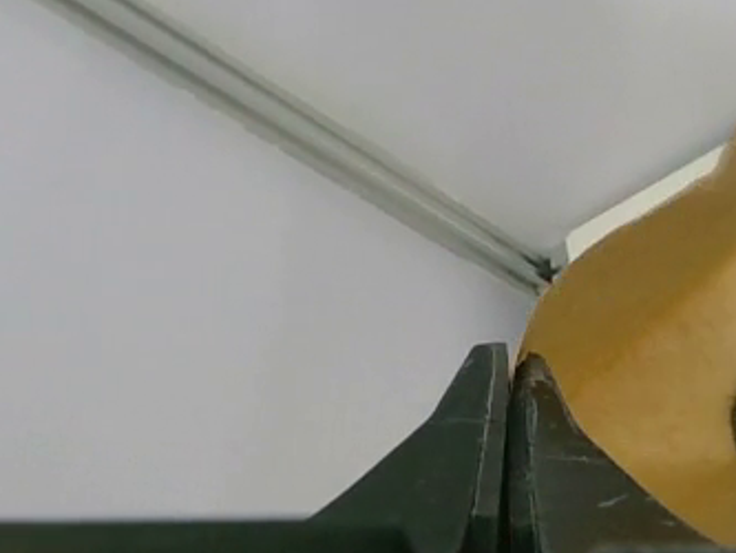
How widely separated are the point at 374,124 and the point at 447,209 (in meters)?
0.114

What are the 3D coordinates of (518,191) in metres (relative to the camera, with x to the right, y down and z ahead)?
(0.139, -0.079, 0.786)

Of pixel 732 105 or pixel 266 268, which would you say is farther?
pixel 732 105

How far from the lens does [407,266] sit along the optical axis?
75.1cm

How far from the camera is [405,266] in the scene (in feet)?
2.455

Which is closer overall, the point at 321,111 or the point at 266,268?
the point at 266,268

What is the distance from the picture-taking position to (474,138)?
2.413 feet

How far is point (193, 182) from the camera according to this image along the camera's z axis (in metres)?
0.629

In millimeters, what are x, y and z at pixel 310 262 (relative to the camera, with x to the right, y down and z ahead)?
(-42, -11, 675)

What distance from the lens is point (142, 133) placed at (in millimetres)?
617

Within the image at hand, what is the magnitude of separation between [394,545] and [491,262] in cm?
79.8

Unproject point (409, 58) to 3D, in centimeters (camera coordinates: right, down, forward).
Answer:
(3.3, -16.9, 66.9)

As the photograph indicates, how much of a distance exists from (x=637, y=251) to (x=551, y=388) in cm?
5.6

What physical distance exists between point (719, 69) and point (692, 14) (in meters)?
0.063

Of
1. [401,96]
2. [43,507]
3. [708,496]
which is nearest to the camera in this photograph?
[708,496]

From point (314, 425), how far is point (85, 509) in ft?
0.557

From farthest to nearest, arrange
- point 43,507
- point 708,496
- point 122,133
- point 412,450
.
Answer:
point 122,133 > point 43,507 > point 708,496 > point 412,450

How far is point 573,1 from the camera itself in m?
0.618

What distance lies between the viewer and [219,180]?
2.128 feet

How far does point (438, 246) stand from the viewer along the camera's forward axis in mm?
794

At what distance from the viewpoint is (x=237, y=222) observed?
641 mm

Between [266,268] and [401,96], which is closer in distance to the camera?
[266,268]

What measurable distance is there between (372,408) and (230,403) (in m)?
0.121
